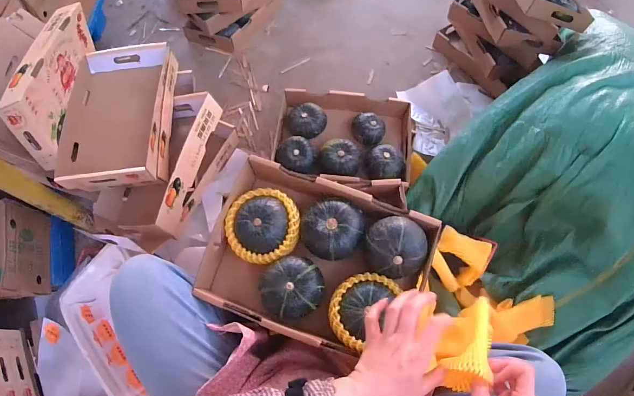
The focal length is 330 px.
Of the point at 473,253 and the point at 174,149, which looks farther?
the point at 174,149

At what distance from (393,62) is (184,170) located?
71.6 centimetres

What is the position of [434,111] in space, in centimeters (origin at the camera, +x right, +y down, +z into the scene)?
(34.0, -26.0, 91.1)

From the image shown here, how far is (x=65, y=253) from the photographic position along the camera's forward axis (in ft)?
2.429

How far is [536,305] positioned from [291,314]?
0.502 metres

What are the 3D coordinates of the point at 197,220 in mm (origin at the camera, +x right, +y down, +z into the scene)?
(-304, 53, 801)

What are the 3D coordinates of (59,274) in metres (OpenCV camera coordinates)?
(-0.733, 0.196, 0.710)

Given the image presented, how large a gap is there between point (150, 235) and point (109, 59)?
452 mm

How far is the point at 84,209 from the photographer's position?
65.4cm

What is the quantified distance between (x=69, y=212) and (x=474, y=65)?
1218 millimetres

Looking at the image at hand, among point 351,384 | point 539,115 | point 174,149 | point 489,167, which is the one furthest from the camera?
point 174,149

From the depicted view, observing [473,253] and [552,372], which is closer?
[552,372]

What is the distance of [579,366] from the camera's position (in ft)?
1.631

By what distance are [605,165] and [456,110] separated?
0.466 m

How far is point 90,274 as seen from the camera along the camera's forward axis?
2.071 ft

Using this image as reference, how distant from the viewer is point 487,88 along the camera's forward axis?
925mm

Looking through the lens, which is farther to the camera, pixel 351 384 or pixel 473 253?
pixel 473 253

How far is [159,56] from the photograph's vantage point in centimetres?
66.0

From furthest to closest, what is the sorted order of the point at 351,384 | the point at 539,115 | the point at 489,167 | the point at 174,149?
the point at 174,149
the point at 489,167
the point at 539,115
the point at 351,384

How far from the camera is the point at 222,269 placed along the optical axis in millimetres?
498

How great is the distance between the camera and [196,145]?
2.219 feet

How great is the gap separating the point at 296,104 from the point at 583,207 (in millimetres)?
687

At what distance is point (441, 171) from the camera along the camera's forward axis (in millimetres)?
688
